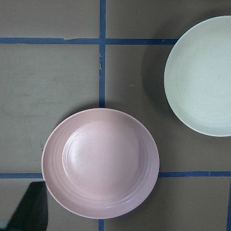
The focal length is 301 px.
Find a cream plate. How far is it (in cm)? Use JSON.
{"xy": [224, 74], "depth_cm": 51.3}
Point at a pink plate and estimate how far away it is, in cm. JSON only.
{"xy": [101, 162], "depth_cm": 53.8}
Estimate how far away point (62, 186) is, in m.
0.530
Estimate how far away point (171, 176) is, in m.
0.551
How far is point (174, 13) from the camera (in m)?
0.498
